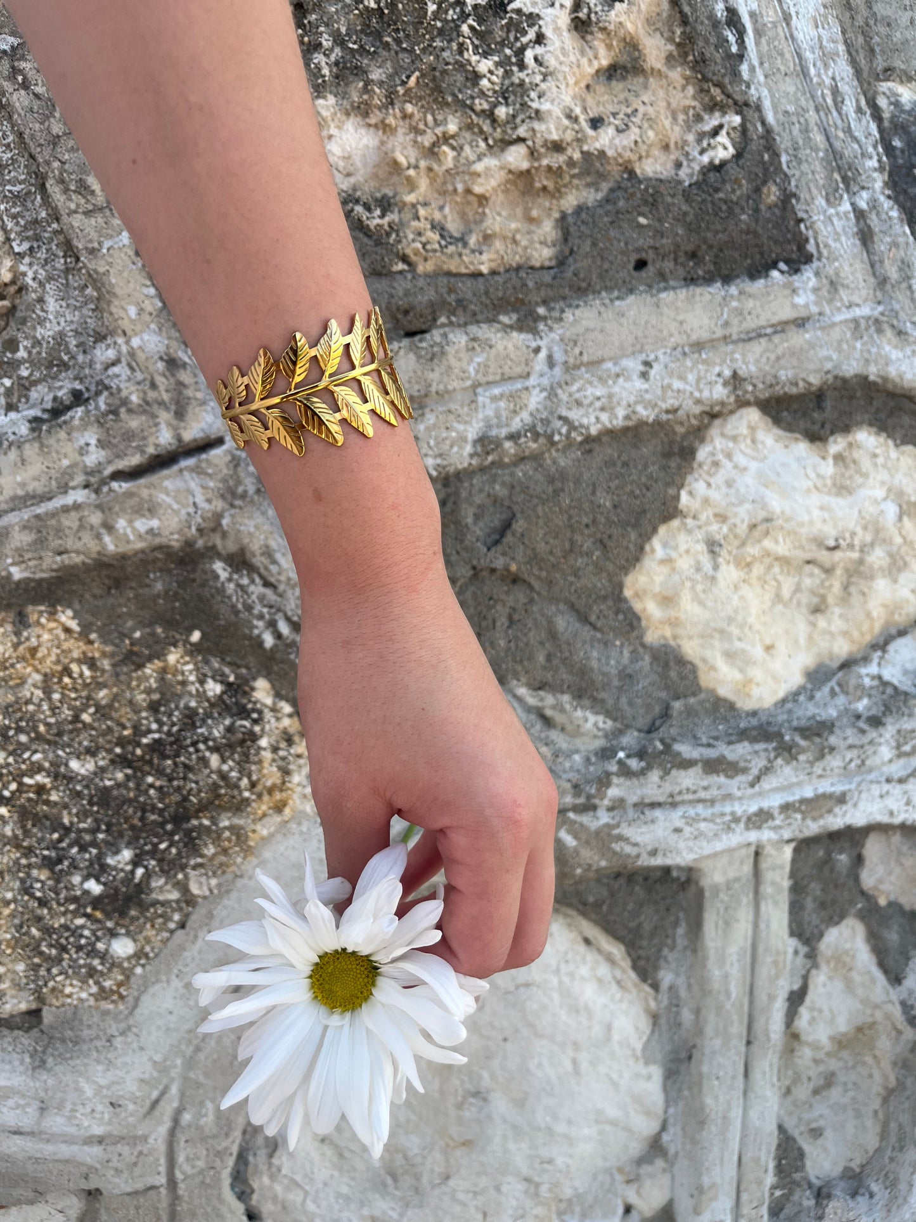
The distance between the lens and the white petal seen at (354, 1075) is 411 mm.
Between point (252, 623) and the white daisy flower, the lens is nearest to the white daisy flower.
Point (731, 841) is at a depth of 530 mm.
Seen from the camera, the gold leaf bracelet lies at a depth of 397 mm.
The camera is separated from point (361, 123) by 504 mm.
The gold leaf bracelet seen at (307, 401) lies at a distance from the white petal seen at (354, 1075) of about 220 mm.
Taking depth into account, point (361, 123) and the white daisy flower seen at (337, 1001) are 337 mm apart.
